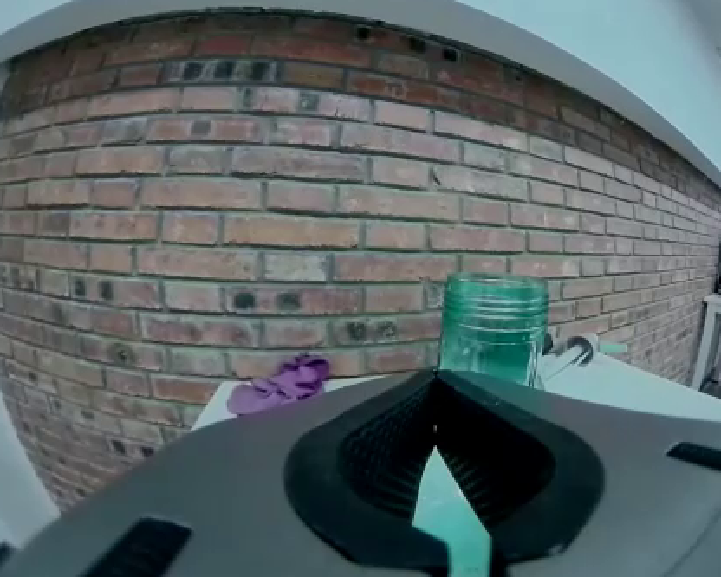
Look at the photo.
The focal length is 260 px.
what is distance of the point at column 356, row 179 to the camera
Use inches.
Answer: 17.2
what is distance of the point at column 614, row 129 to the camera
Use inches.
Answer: 18.0
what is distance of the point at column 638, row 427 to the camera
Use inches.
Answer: 1.6
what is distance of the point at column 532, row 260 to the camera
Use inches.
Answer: 19.6
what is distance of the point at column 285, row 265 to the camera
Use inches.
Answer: 17.8
